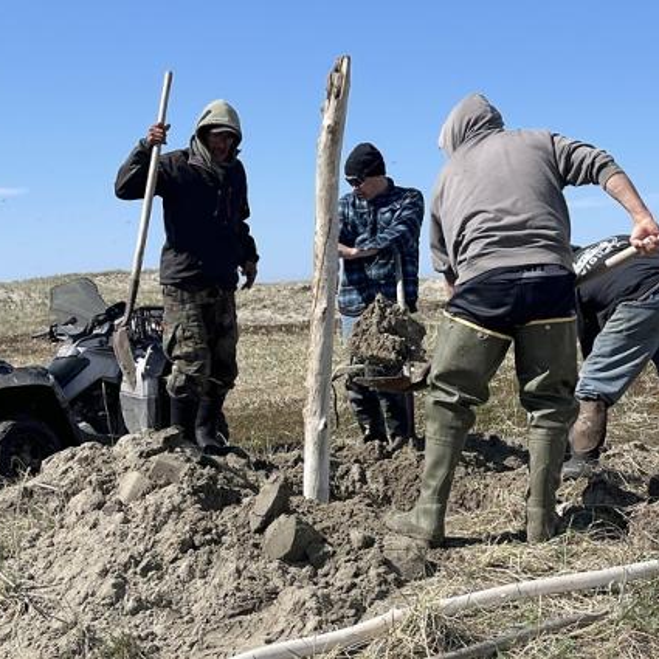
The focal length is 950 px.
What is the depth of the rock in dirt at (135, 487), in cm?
452.1
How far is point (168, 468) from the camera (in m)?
4.54
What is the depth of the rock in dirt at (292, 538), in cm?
398.0
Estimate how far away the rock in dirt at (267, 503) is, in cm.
416.4
